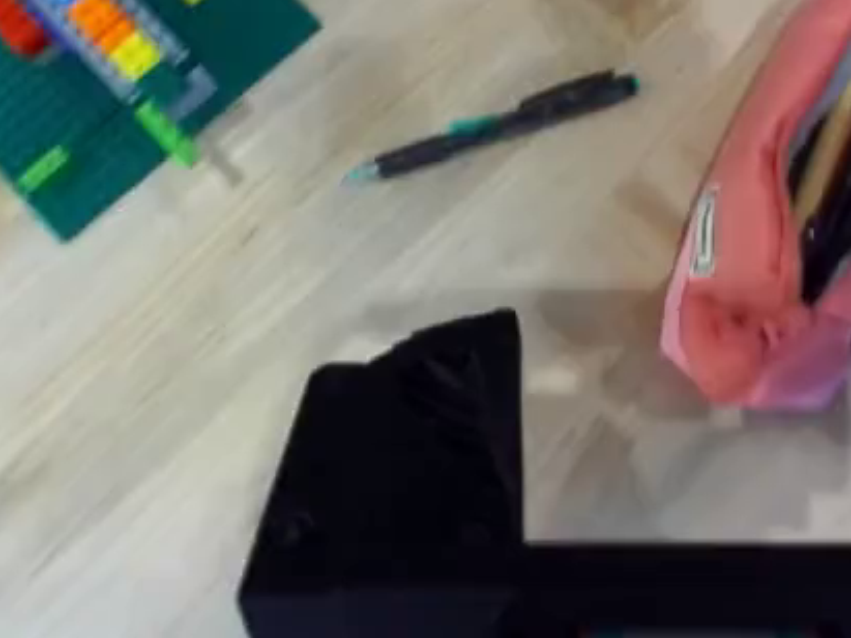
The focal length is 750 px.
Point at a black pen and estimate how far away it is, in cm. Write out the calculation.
Location: (506, 121)
Endpoints: (353, 171), (636, 78)
Size in pixels = sqrt((636 - 353)^2 + (171 - 78)^2) = 298 px
True size: about 14.0 cm
Depth = focal length * true size / size in pixels = 750 * 14.0 / 298 = 35.2 cm
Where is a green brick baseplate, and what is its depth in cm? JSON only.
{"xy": [65, 129], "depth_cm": 35.7}
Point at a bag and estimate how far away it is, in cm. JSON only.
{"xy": [752, 344], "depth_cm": 26.4}
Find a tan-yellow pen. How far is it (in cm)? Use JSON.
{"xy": [835, 143], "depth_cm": 31.8}
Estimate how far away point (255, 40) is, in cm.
36.5
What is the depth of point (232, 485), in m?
0.337
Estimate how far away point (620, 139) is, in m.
0.358
